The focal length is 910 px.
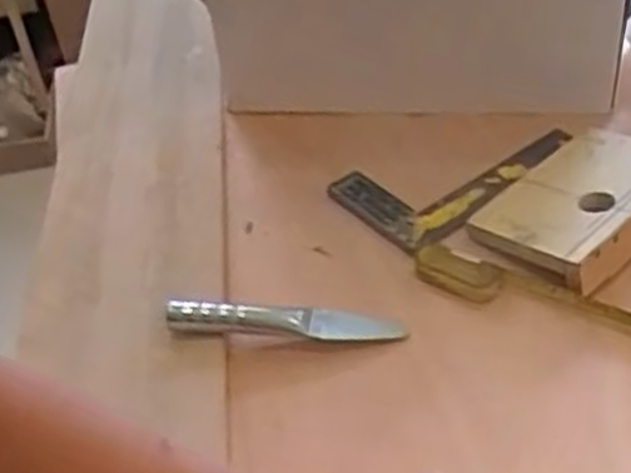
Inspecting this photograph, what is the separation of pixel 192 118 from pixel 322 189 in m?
0.207

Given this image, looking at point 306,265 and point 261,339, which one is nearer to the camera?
point 261,339

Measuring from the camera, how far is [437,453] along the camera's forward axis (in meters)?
0.703

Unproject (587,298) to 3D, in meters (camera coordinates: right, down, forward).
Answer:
(0.237, 0.055, 0.776)

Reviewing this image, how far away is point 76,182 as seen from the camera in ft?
3.235

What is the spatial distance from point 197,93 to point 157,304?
1.226 feet

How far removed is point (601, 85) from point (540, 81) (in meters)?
0.070

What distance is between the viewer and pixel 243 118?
1070 millimetres

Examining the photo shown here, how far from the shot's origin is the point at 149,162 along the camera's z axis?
1.013 m

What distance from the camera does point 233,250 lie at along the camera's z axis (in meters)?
0.920

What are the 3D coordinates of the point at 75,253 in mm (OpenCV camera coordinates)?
(-223, 15, 905)

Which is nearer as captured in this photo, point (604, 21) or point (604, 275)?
point (604, 275)

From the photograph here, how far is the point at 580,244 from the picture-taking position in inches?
31.23

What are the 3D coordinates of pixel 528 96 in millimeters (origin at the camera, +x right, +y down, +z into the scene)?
(235, -154, 983)

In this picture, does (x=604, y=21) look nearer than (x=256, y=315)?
No

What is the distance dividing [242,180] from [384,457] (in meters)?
0.380

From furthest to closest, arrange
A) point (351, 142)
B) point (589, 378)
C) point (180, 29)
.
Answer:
point (180, 29) > point (351, 142) > point (589, 378)

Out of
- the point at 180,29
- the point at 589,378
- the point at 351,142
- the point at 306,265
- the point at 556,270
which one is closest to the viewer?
the point at 589,378

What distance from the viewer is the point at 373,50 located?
994 mm

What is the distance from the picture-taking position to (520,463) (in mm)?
688

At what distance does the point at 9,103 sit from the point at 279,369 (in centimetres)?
186.6

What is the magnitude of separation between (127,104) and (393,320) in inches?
18.79

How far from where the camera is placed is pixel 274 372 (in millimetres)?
770
